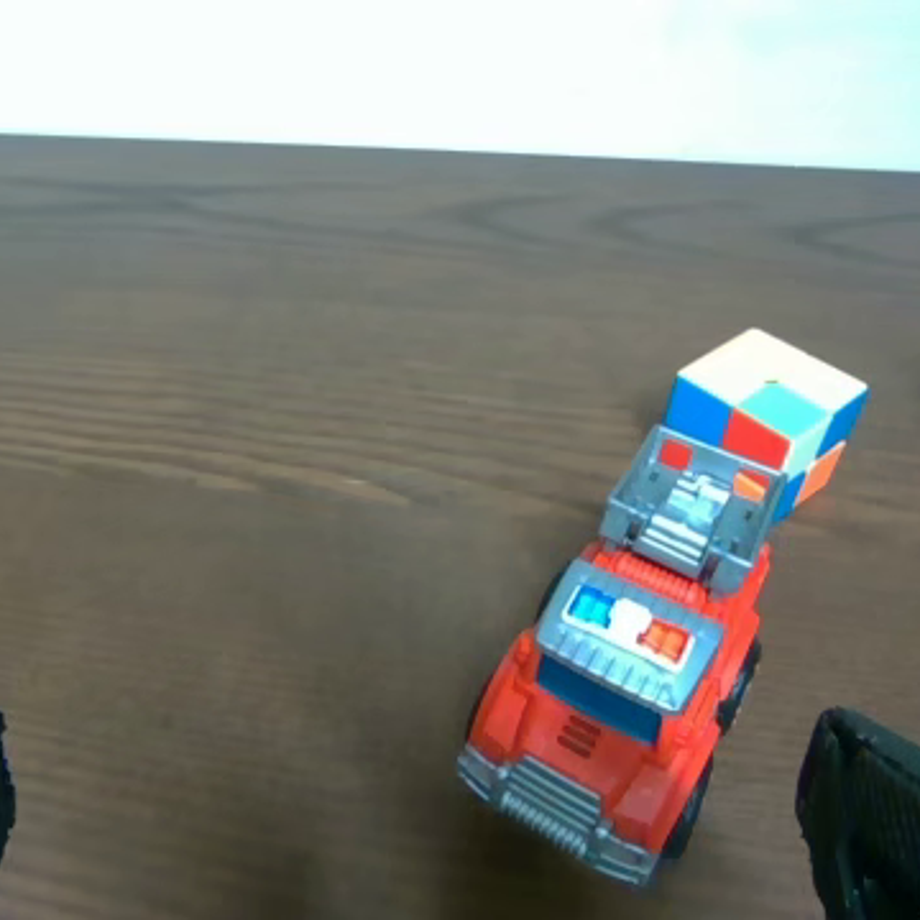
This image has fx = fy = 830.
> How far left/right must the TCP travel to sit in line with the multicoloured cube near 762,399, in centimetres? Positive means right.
+13.2
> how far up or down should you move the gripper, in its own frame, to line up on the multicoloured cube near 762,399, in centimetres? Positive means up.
-3.7
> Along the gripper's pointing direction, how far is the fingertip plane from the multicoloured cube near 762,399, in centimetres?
20.3
